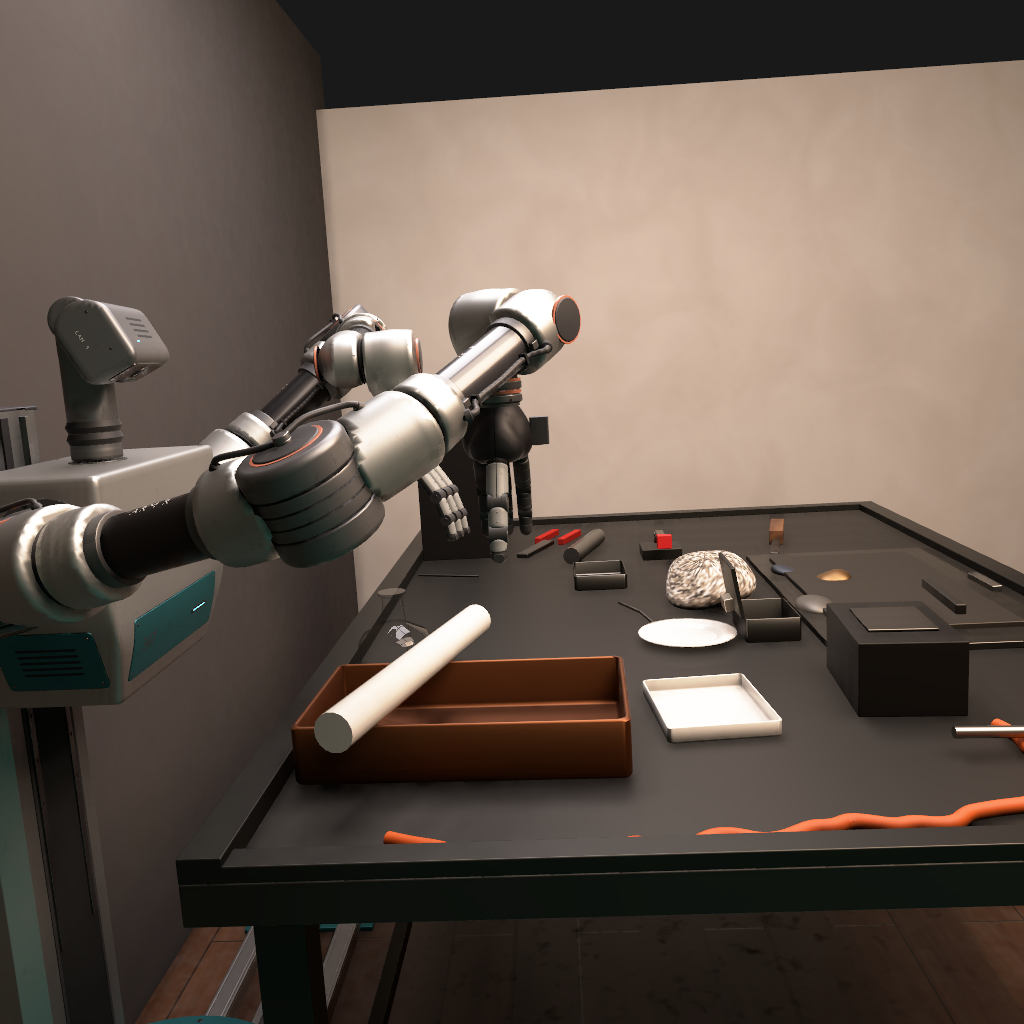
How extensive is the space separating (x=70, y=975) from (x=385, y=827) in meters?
0.54

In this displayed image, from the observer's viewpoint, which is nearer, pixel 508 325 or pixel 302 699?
pixel 508 325

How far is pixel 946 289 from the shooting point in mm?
3898

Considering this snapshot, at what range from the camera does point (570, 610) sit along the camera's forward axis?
2029mm

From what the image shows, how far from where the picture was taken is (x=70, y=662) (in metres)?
1.09

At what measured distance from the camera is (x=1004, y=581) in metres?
2.02

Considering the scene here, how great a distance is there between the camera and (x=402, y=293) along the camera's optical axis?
3992mm

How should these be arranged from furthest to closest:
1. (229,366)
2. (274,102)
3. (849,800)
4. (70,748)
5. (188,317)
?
(274,102) → (229,366) → (188,317) → (70,748) → (849,800)

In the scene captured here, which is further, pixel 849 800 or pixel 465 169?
pixel 465 169

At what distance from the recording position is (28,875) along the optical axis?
1.22 metres

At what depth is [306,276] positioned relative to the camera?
11.831 feet

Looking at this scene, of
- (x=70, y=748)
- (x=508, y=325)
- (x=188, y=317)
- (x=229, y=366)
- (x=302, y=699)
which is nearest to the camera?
(x=508, y=325)

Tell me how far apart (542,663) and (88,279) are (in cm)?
120.1

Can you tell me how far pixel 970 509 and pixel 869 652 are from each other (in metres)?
3.04

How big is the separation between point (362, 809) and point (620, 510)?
9.891 feet

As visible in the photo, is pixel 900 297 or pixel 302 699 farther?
pixel 900 297

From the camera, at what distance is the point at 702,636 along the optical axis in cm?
178.2

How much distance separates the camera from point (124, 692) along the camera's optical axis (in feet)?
3.67

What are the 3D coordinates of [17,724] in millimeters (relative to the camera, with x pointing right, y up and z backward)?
(-617, -265, -1203)

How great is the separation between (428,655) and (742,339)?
2947 mm

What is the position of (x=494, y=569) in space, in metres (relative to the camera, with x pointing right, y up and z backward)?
(-0.045, -0.146, -2.455)

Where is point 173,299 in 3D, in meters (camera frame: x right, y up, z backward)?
(-0.816, 0.513, -2.325)

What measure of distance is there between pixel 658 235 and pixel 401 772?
3.13 metres
